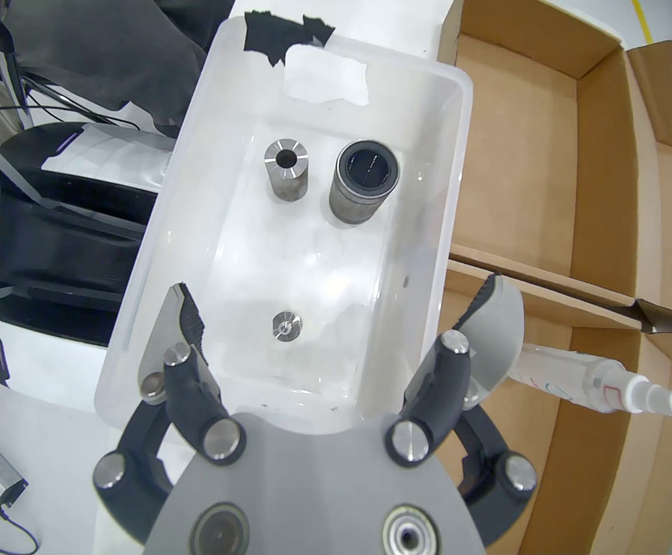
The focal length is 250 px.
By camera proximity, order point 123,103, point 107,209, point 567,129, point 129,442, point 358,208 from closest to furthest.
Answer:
1. point 129,442
2. point 358,208
3. point 567,129
4. point 123,103
5. point 107,209

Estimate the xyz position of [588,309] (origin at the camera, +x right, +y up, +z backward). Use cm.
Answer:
(22.1, -3.5, -19.7)

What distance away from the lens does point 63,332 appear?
43.8cm

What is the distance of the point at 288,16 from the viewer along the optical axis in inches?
11.52

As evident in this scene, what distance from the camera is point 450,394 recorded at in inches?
2.80

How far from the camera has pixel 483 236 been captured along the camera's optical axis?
270 mm

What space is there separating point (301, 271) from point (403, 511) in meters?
0.22

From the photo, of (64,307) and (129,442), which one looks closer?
(129,442)

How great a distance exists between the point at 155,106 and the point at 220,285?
415 mm

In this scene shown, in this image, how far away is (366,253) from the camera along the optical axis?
263mm

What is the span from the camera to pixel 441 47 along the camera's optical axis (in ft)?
0.92

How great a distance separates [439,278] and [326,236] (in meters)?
0.13

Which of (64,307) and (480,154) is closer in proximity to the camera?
(480,154)

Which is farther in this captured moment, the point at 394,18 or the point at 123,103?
the point at 123,103

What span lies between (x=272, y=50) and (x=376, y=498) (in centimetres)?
27.0

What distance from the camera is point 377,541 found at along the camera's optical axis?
4.3cm

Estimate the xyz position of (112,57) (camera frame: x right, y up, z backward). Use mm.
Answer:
(-325, 318, -342)

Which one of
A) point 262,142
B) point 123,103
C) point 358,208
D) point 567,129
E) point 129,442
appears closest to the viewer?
point 129,442

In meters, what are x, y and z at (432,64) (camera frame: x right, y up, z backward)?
(0.079, 0.155, -0.182)

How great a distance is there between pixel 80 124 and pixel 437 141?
0.72 m

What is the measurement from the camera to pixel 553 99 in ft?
0.98

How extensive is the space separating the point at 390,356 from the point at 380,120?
22.2cm

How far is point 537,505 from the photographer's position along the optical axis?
23.7 centimetres
